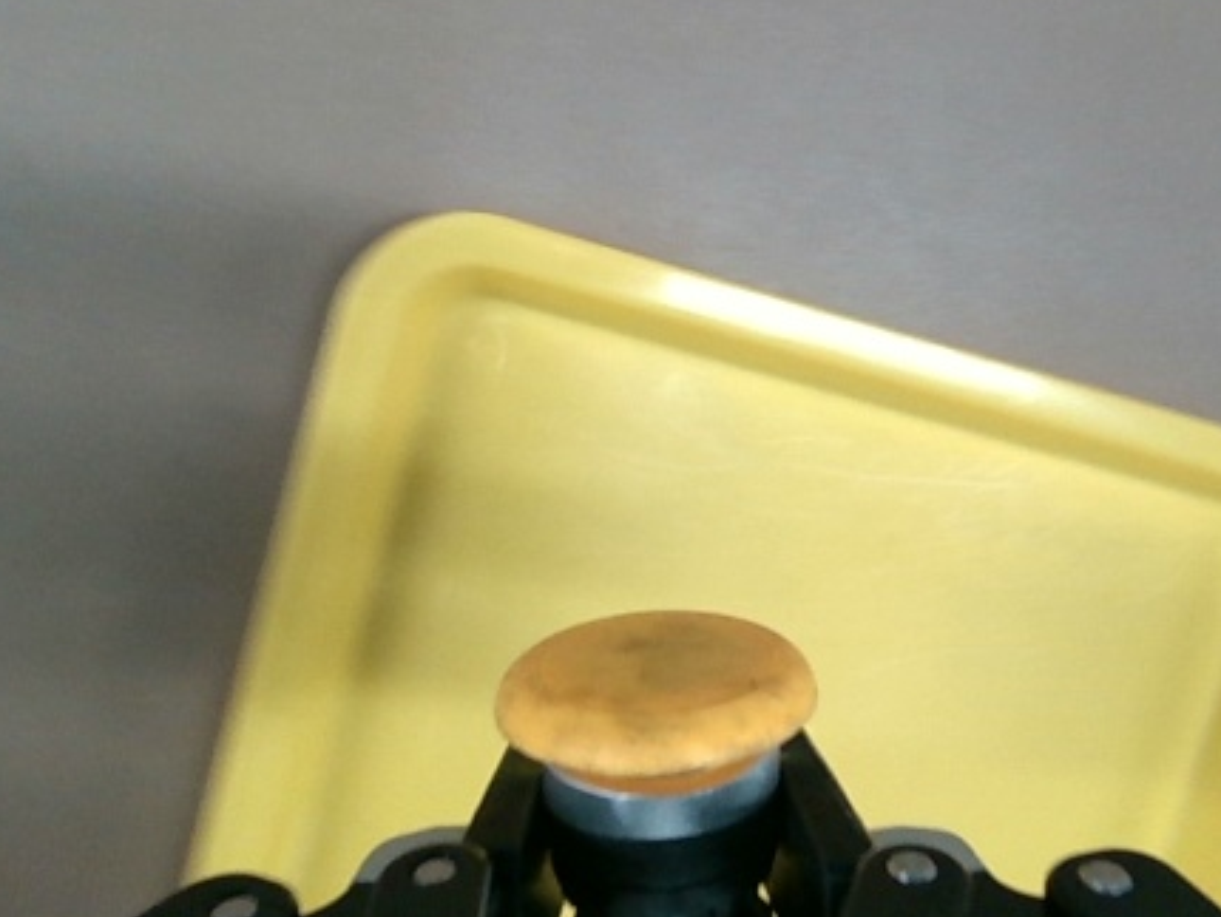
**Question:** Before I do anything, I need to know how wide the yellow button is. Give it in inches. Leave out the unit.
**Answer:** 1.5

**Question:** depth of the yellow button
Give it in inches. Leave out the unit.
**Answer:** 4.8

